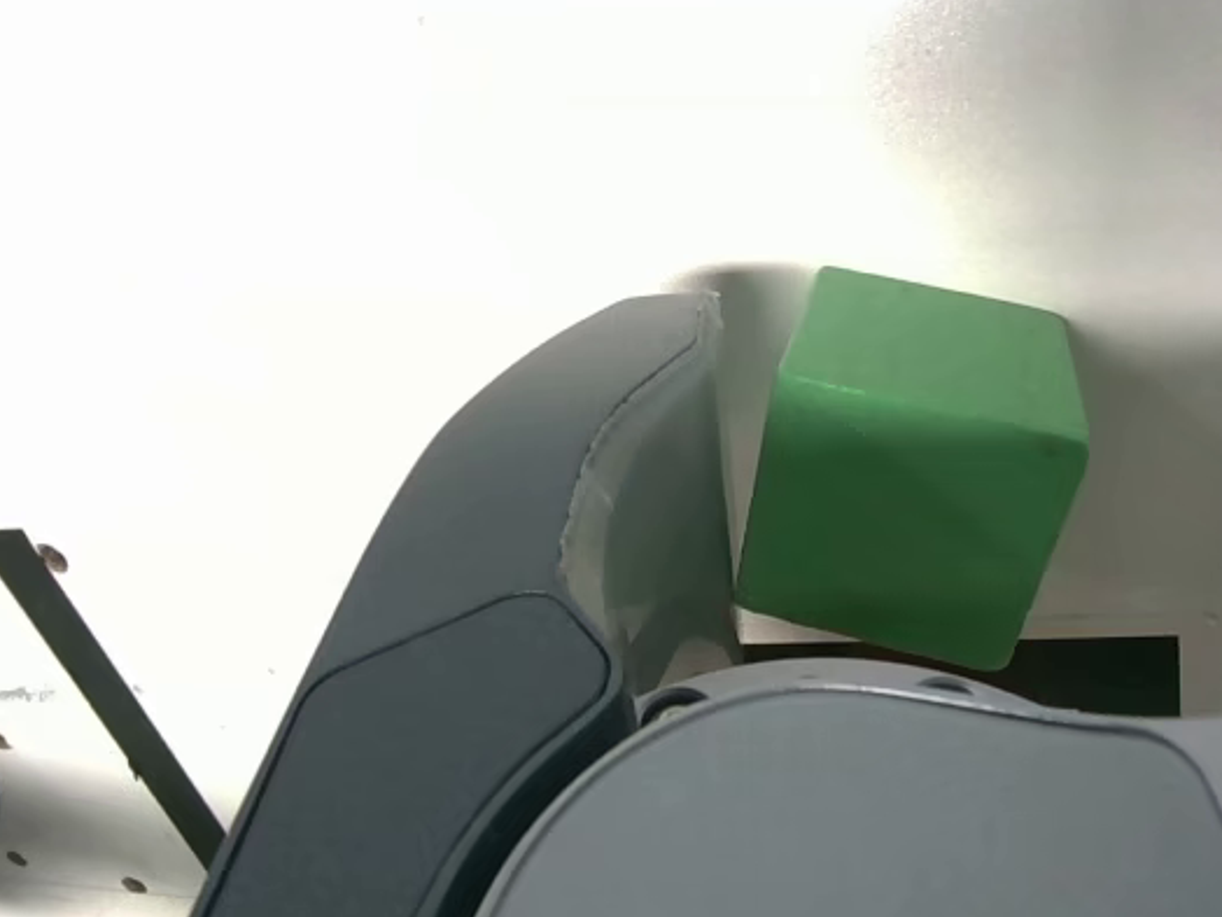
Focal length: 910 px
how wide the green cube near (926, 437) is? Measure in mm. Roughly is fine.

39

